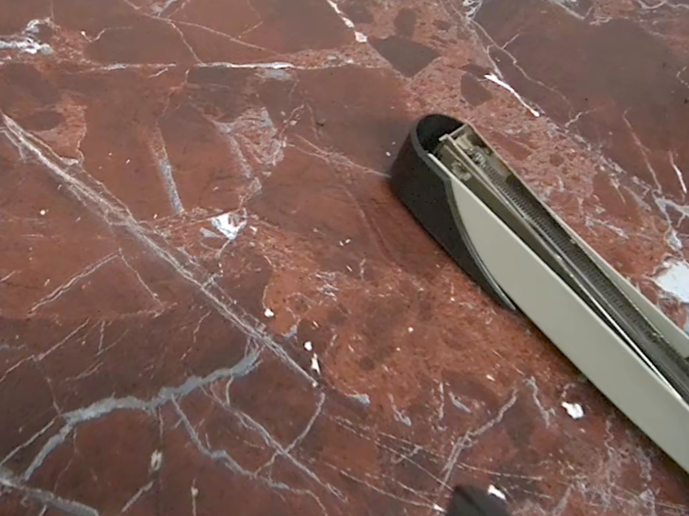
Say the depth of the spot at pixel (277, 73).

The spot at pixel (277, 73) sits about 26.4 cm away.

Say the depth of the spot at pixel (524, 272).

The spot at pixel (524, 272) sits about 23.7 cm away.

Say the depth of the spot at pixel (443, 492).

The spot at pixel (443, 492) sits about 21.2 cm away.

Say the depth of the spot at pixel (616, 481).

The spot at pixel (616, 481) sits about 23.8 cm away.

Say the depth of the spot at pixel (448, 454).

The spot at pixel (448, 454) sits about 21.8 cm away.

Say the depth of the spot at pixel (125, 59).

The spot at pixel (125, 59) sits about 23.8 cm away.

